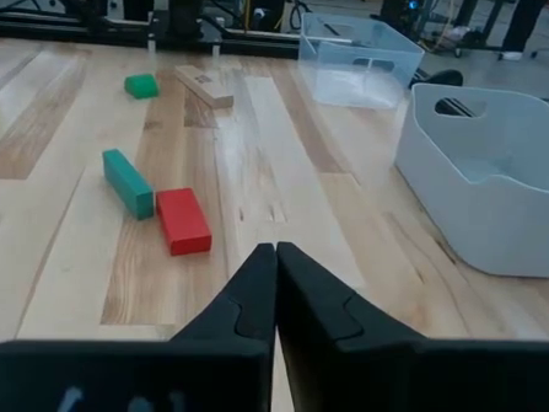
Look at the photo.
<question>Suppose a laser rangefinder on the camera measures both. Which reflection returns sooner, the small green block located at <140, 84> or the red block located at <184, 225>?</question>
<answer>the red block</answer>
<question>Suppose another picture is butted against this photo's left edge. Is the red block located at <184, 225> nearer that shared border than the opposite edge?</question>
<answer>yes</answer>
